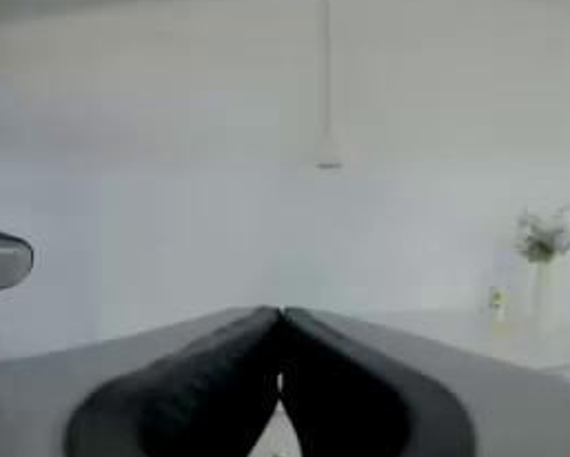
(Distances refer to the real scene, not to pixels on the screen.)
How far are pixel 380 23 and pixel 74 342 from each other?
191.0 cm

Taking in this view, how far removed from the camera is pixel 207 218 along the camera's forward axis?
127.9 centimetres

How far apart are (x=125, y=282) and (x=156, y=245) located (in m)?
0.21

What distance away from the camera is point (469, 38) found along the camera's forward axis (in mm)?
1150

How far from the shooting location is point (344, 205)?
1232 millimetres

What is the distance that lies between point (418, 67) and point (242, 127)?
748 mm

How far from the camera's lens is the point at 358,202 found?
1.23 m

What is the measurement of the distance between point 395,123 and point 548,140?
2.207 ft

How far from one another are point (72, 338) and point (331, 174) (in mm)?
1320

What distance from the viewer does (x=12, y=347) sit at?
1405mm

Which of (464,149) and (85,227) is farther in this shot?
(85,227)

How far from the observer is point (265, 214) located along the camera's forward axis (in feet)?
4.13

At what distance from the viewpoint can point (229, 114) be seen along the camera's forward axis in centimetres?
125.3

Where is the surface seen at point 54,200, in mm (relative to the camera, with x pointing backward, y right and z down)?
(-1340, -1033, -82)

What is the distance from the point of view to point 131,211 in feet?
4.29

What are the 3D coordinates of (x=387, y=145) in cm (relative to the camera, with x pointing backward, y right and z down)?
(-120.7, 38.8, -30.4)

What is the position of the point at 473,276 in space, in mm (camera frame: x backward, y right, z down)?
(-1201, 706, 203)

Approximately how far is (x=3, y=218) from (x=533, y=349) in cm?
214.7

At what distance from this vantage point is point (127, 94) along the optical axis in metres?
1.29
